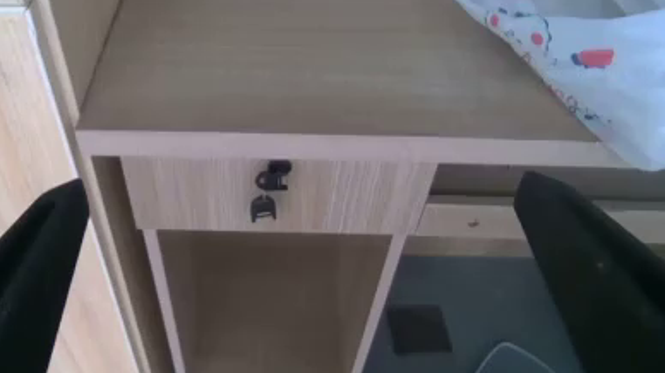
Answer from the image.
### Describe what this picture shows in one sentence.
Two dark gripper fingers frame a wood-look desk that has a closed drawer with a key in its lock, an open space below it, and a white printed bag or cloth on top.

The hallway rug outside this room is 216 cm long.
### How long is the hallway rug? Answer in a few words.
216 cm

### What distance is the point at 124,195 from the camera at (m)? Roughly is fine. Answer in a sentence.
The point at 124,195 appears at a camera distance of 0.59 meters.

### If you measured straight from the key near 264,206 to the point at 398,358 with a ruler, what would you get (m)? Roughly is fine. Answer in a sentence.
The point at 398,358 lies at a distance from the key near 264,206 of about 0.71 meters.

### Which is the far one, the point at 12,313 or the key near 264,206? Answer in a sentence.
Between the point at 12,313 and the key near 264,206, the greater distance from the camera belongs to the key near 264,206.

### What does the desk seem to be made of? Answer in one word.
Wood

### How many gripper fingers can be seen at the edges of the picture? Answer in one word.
Two

